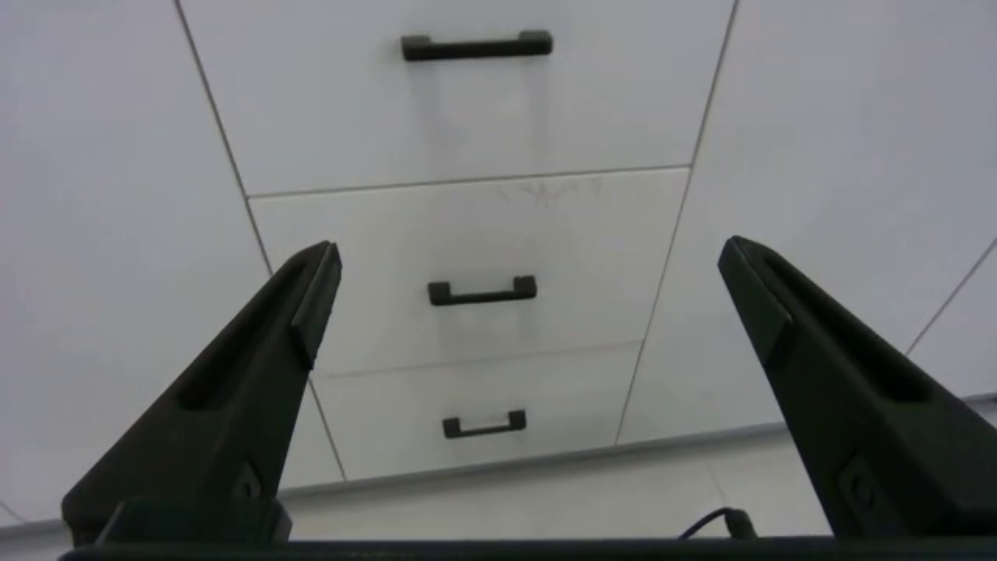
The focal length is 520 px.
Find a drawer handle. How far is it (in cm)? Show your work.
Position in the image: (535, 41)
Opposite edges: (402, 48), (552, 41)
Span in the image = √((552 − 402)² + (48 − 41)²) = 150 px
True span ≈ 10.0 cm
Depth = focal length × true span ÷ span in the image = 520 × 10.0 ÷ 150 = 34.7 cm
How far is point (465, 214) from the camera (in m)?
0.443
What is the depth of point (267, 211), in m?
0.412
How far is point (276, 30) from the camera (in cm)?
33.3
